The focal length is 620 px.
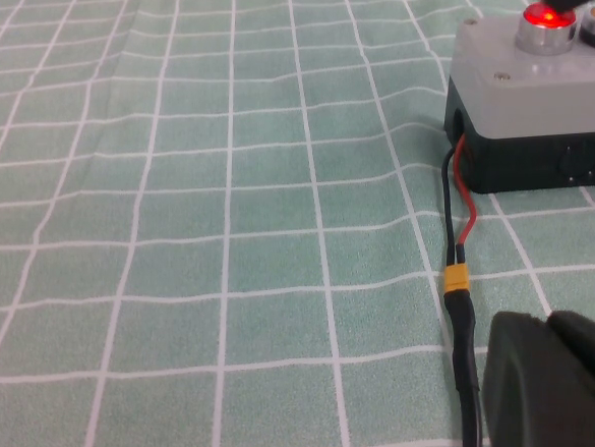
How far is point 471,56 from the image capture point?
1.064 ft

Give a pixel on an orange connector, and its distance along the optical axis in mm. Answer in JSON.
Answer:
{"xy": [454, 280], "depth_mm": 279}

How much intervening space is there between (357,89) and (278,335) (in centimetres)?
22.0

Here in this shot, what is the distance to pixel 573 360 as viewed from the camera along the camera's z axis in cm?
9.5

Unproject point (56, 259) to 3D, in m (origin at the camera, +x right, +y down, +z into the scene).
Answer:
(-0.131, 0.019, 0.340)

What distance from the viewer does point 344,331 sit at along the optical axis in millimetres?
275

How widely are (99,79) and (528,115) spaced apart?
33.5cm

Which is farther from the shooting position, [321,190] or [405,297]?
[321,190]

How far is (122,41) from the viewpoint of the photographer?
1.773 ft

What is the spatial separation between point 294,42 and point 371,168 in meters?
0.186

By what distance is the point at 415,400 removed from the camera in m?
0.244

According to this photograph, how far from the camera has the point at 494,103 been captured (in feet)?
0.983

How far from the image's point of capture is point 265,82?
45.9cm

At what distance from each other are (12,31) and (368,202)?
0.421 metres

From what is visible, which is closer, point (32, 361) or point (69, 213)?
point (32, 361)

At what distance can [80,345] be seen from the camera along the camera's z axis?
0.956 ft

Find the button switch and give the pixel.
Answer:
(545,17)

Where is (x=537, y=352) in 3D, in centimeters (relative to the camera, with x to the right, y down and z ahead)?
(3.8, 2.0, 9.7)

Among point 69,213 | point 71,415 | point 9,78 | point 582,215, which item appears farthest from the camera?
point 9,78
